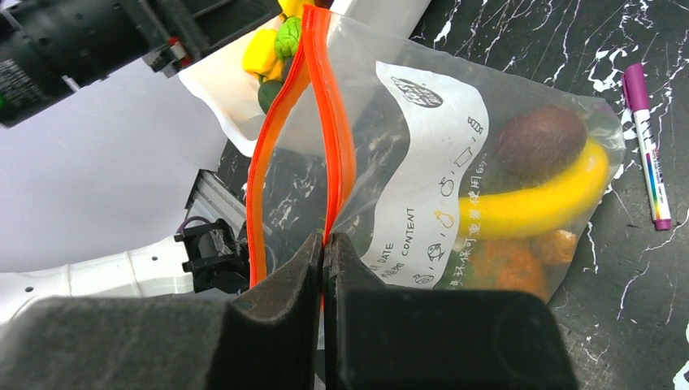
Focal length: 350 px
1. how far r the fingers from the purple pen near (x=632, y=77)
31.7 centimeters
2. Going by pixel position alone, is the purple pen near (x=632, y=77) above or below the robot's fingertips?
above
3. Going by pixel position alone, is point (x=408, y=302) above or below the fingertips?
below
